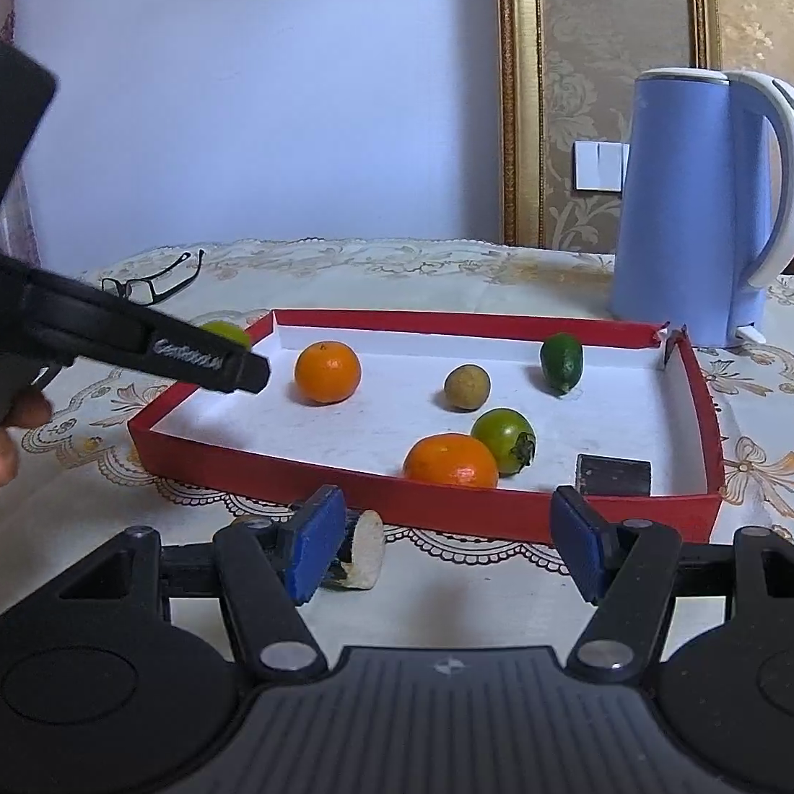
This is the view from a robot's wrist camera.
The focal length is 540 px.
[request] Sweeping your eyes across the image from left to right, which do you reach first, the blue kettle or the small yellow fruit near x=468, y=386?
A) the blue kettle
B) the small yellow fruit
[reply] B
[request] To bring the camera into contact with one of the green fruit near x=508, y=435 or the blue kettle, which needs less travel?
A) the green fruit
B) the blue kettle
[reply] A
[request] Pulling a blind down over this picture from the top, which disappears first: the small yellow fruit near x=468, y=386 or the blue kettle?
A) the small yellow fruit
B) the blue kettle
[reply] B
[request] Which way should a wrist camera swing, left or right, to re-center its view from the green fruit near x=508, y=435 to the blue kettle?
A) right
B) left
[reply] A
[request] If someone subtracted the length of the small yellow fruit near x=468, y=386 from the length of the blue kettle and got a negative number, did they make an error?
A) yes
B) no
[reply] A
[request] Scanning the photo bottom row first and moving up, which gets encountered earlier, the green fruit near x=508, y=435 or the blue kettle?
A) the blue kettle
B) the green fruit
[reply] B
